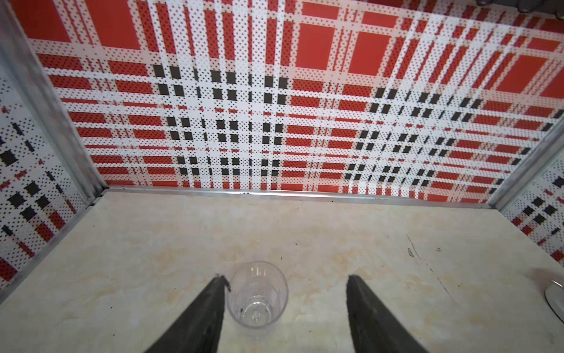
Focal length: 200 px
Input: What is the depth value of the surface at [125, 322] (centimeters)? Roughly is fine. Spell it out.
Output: thirty centimetres
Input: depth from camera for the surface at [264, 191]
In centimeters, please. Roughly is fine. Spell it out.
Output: fifty-nine centimetres
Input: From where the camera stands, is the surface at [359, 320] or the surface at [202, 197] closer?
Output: the surface at [359, 320]
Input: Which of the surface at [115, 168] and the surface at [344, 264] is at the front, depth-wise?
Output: the surface at [344, 264]
